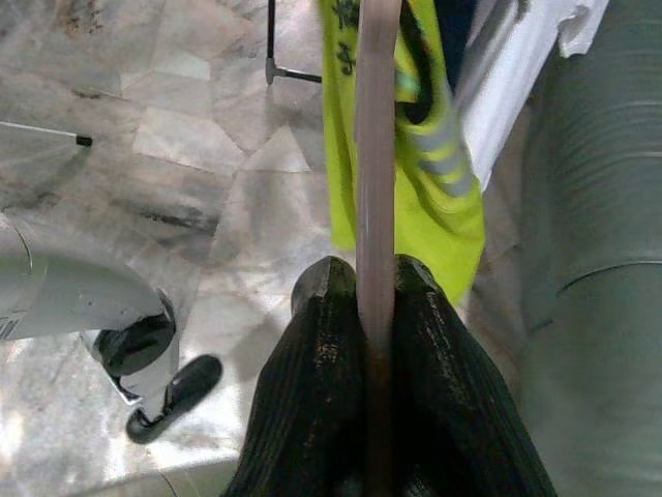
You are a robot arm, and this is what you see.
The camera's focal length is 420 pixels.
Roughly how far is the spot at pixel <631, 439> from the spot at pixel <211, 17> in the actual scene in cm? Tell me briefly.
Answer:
Best guess: 127.4 cm.
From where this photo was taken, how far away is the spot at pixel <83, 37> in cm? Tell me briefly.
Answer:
Around 110.9 cm.
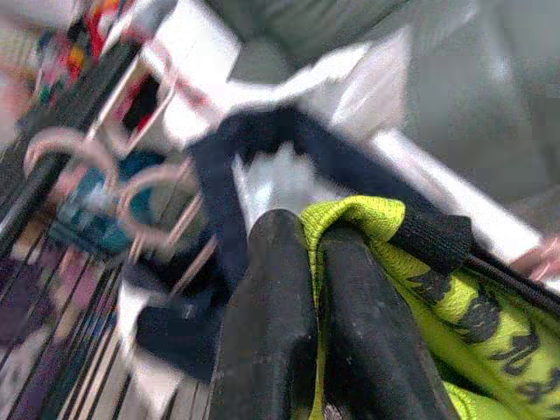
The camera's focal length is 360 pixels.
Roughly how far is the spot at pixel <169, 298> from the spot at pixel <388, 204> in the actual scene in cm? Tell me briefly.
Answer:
Best guess: 31.7 cm.
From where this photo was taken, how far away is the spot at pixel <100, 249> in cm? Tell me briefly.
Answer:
Around 107.9 cm.
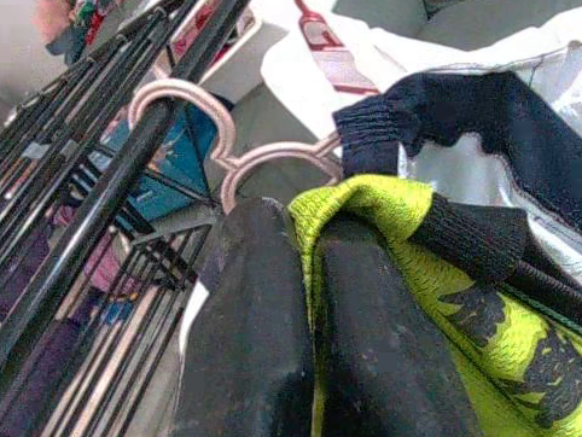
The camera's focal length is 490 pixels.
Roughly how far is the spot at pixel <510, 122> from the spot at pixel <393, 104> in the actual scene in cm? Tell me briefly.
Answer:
Best guess: 6.5 cm.
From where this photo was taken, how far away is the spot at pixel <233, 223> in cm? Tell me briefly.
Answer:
Around 8.0 cm.
